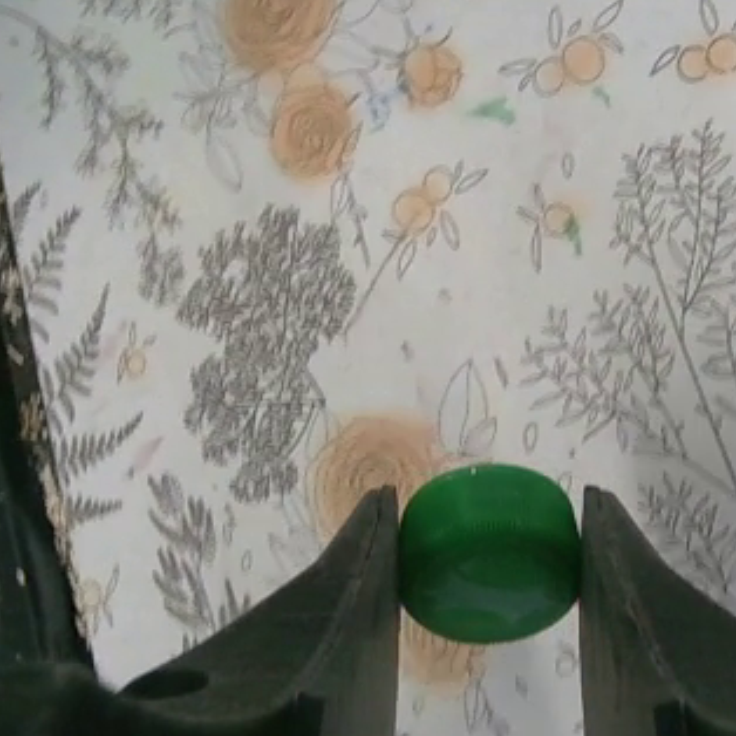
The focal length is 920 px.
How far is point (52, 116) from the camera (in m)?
0.301
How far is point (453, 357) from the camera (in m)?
0.249
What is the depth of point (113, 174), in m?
0.291
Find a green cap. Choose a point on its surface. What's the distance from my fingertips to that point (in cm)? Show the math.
Where the fingertips would meet: pixel (498, 511), depth ≈ 14.9 cm
Green cap: pixel (488, 552), depth ≈ 13.2 cm
Ahead = object depth - fingertip depth = 13.2 - 14.9 = -1.7 cm
Right of the fingertips ≈ -0.1 cm
Down from the fingertips ≈ 0.4 cm
Distance = √(ahead² + right² + down²) = √((-1.7)² + (-0.1)² + 0.4²) = 1.7 cm
